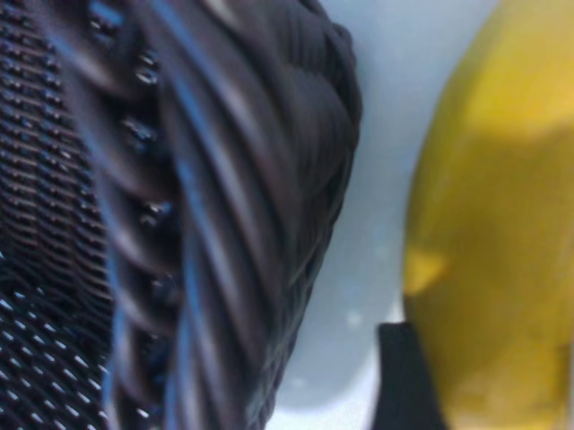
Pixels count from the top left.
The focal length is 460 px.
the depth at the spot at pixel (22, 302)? 22.0 centimetres
